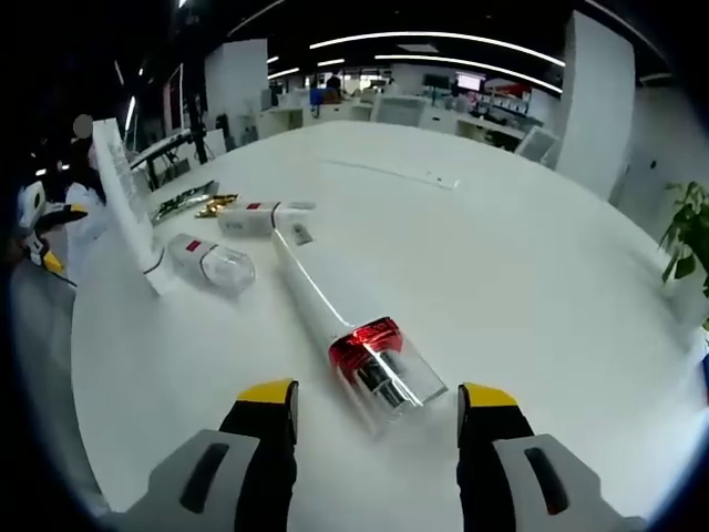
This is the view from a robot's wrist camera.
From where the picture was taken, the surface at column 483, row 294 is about 0.18 m away.
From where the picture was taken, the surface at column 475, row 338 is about 0.15 m away.
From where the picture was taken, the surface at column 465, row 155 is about 0.52 m away.
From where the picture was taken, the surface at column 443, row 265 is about 0.21 m away.
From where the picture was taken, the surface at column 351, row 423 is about 0.11 m away.
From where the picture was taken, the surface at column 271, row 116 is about 2.99 m away.
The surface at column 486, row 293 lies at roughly 0.18 m from the camera.
